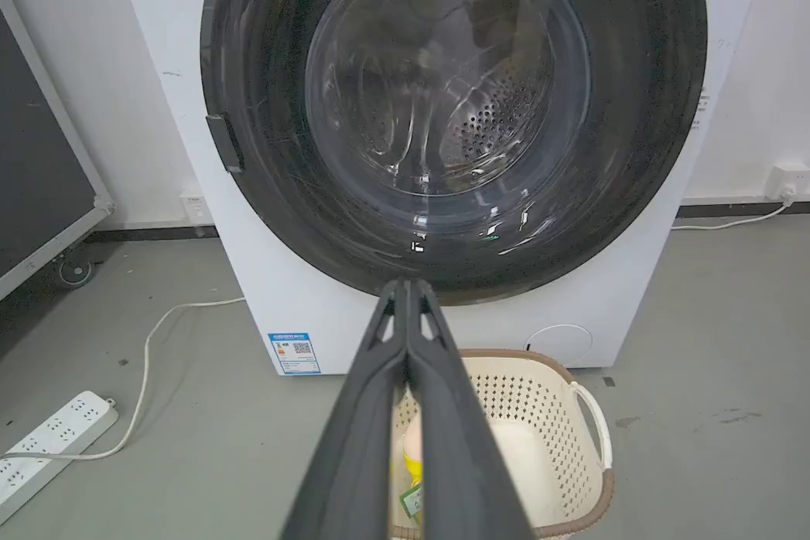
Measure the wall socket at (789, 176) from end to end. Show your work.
True size ~ 10.7 cm
Edges: (778, 200), (797, 162)
Size in the image = sqrt((797 - 778)**2 + (200 - 162)**2) = 42 px
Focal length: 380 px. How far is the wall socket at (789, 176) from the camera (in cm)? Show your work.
Distance from the camera = focal length * true size / size in the image = 380 * 10.7 / 42 = 96.8 cm
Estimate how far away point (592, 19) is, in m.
0.35
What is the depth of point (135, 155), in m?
1.03
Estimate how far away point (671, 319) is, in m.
0.79
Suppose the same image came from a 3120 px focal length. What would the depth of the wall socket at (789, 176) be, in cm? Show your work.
Distance from the camera = focal length * true size / size in the image = 3120 * 10.7 / 42 = 794.9 cm
